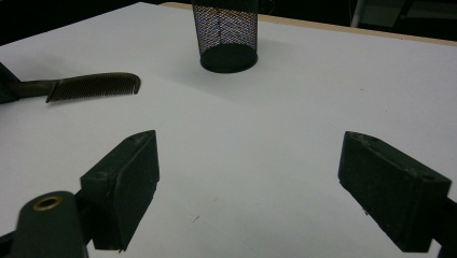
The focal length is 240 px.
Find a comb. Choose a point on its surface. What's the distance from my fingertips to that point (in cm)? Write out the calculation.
Where the fingertips would meet: pixel (246, 142), depth ≈ 11.2 cm
Comb: pixel (111, 83), depth ≈ 30.2 cm
Forward = object depth − fingertip depth = 30.2 − 11.2 = 19.0 cm
Right of the fingertips ≈ -16.0 cm
Down from the fingertips ≈ -6.5 cm
Straight-line distance = √(forward² + right² + down²) = √(19.0² + (-16.0)² + (-6.5)²) = 25.7 cm
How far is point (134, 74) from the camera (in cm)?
31.6
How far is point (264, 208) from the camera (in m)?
0.166
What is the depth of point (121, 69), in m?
0.338
